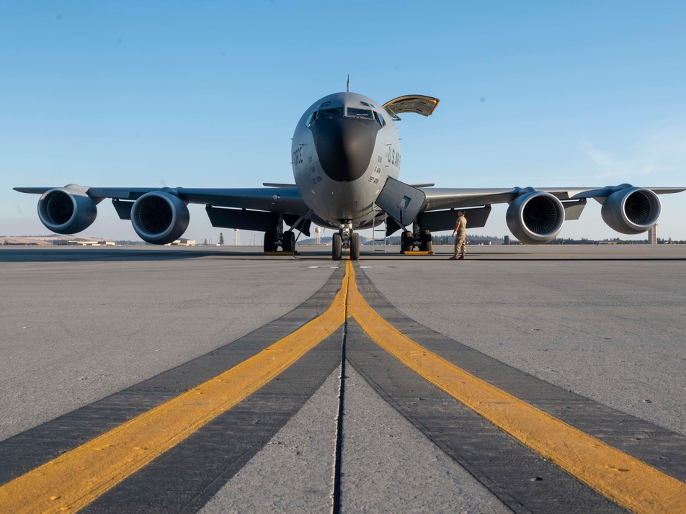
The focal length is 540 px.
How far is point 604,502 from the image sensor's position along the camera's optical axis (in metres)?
1.26

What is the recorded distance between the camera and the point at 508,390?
2.23 meters

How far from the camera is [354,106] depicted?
13.1 m

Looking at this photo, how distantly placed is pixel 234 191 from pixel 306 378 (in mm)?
16092

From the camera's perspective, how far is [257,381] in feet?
7.78

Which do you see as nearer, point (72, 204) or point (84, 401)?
point (84, 401)

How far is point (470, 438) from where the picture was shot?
167 centimetres

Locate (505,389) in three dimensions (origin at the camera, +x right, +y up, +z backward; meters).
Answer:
(0.68, -0.56, -2.24)

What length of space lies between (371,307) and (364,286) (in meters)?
2.05

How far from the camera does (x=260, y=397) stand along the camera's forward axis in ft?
7.01

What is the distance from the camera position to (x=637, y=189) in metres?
16.8

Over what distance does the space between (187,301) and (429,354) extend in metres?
3.21

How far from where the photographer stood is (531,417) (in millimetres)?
1873

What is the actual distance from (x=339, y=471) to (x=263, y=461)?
8.8 inches

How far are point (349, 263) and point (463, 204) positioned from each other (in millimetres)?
7273

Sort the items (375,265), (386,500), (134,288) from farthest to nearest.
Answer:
(375,265) > (134,288) > (386,500)

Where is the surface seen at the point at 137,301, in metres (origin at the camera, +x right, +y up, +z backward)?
(-2.07, -0.45, -5.39)

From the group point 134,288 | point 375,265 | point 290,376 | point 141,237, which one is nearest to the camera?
point 290,376

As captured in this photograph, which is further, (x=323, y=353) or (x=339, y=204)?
(x=339, y=204)

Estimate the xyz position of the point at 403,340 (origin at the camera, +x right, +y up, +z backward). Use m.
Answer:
(0.37, -0.52, -3.34)

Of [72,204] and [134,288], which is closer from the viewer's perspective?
[134,288]

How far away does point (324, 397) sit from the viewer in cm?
213

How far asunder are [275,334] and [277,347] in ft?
1.48
